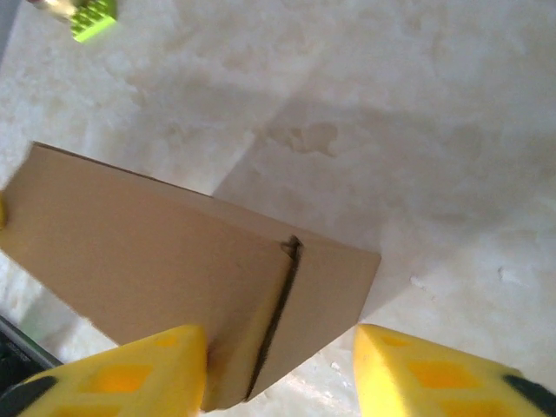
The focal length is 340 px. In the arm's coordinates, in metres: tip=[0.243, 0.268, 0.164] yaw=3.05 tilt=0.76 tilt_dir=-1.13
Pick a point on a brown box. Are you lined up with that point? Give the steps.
Brown box: at (148, 255)
Going straight down, the gripper lands at: (378, 301)
Gap right in the image ≈ -0.065 m
Gap up in the image ≈ 0.026 m
Image right, in the arm's axes = (cos(yaw), sin(yaw)) = (cos(3.05), sin(3.05)) = (-0.996, 0.091)
Image up, in the arm's axes = (-sin(yaw), cos(yaw)) = (-0.091, -0.996)
Move = gap right × image right + gap up × image up = -0.065 × (-0.996, 0.091) + 0.026 × (-0.091, -0.996) = (0.062, -0.032) m
Goal = tip + move = (0.243, 0.268) + (0.062, -0.032) = (0.305, 0.236) m
Length of the move = √(0.062² + (-0.032)²) = 0.070 m
Lined up (within 0.02 m)? 0.070 ≥ 0.02, so no
